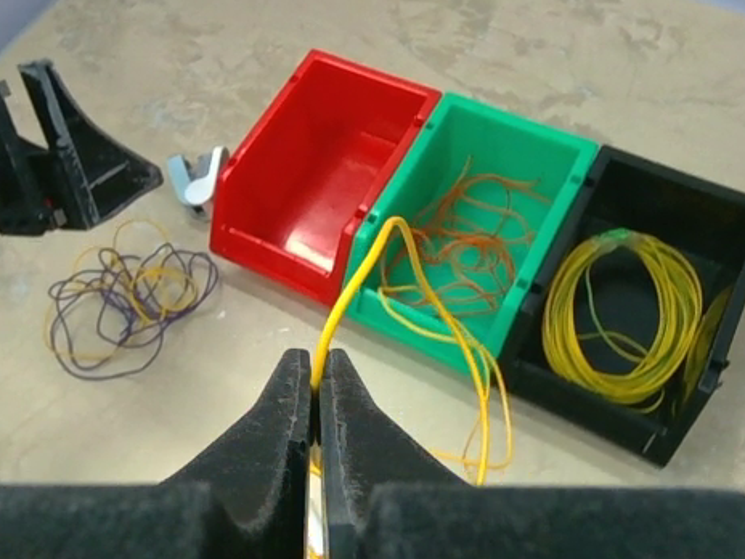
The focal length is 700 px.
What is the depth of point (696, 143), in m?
0.565
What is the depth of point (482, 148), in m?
0.540
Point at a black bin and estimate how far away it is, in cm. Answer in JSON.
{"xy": [643, 198], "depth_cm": 49.2}
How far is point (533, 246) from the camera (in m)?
0.462
